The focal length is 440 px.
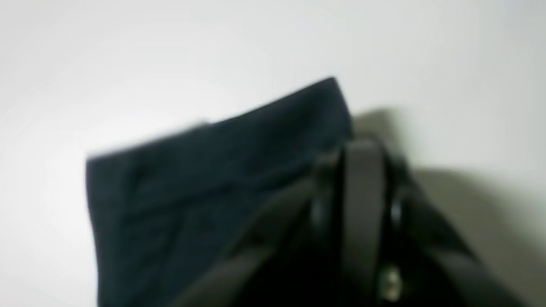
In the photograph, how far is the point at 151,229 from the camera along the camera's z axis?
0.431 feet

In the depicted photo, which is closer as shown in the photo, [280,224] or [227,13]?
[280,224]

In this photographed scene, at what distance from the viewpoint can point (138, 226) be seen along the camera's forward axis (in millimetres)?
133

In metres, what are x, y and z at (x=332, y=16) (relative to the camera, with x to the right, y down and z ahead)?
(0.018, -0.041, 0.136)

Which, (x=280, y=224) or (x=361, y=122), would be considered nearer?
(x=280, y=224)

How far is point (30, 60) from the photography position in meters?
0.157

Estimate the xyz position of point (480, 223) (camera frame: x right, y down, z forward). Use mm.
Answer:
(62, 21, 122)

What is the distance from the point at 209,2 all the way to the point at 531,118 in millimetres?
103

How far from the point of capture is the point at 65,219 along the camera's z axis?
14.9 centimetres

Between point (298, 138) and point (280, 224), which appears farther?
point (298, 138)

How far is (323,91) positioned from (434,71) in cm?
3.4

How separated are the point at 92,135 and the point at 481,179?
12.0 cm

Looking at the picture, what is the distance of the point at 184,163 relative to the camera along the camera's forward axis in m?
0.133

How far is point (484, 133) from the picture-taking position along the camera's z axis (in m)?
0.124

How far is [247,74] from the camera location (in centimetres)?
14.1

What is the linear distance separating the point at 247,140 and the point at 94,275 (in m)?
0.065

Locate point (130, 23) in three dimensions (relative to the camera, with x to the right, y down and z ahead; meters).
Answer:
(-0.042, -0.039, 0.151)

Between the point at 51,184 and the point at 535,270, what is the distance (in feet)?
0.498

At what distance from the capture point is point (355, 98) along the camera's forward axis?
0.436 ft

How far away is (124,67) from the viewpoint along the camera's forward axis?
150 millimetres

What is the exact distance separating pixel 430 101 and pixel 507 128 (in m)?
0.024
